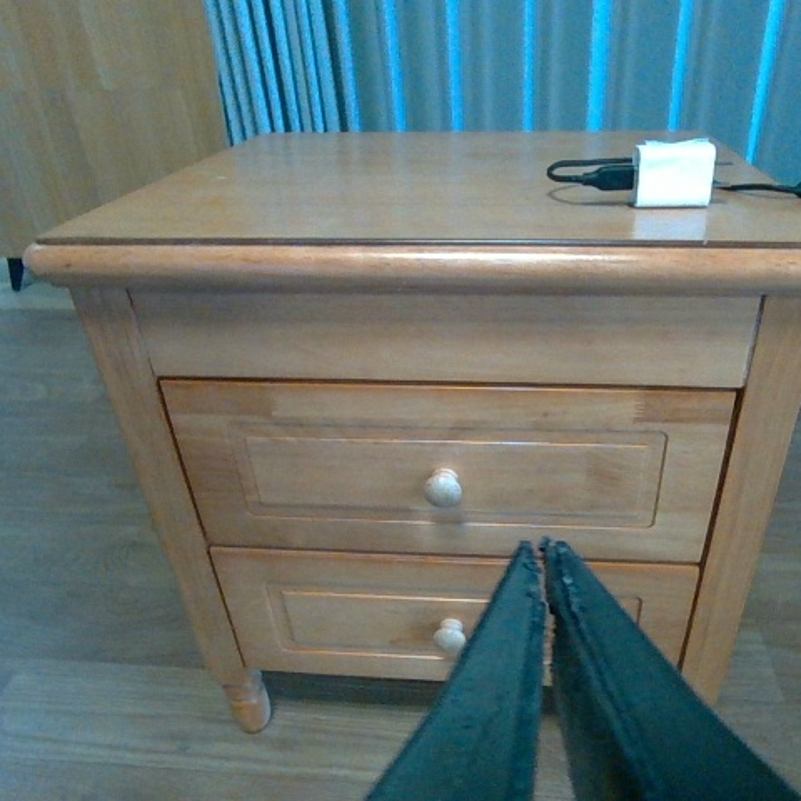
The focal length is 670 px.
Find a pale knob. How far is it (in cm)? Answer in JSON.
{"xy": [441, 488], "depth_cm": 43.8}
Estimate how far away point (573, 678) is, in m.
0.07
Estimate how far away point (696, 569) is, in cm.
48.1
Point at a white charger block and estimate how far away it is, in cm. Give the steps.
Pixel: (675, 171)
Edges: (636, 172), (713, 172)
Apparent size = 713 − 636 = 77 px
Physical size ≈ 4.9 cm
Distance from the camera = focal length × physical size / apparent size = 670 × 4.9 / 77 = 42.6 cm
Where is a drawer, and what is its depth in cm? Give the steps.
Pixel: (296, 466)
Edges: (186, 466), (718, 476)
Apparent size = √((718 − 186)² + (476 − 466)²) = 532 px
Physical size ≈ 36.4 cm
Distance from the camera = focal length × physical size / apparent size = 670 × 36.4 / 532 = 45.8 cm
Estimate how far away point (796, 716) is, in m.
0.65
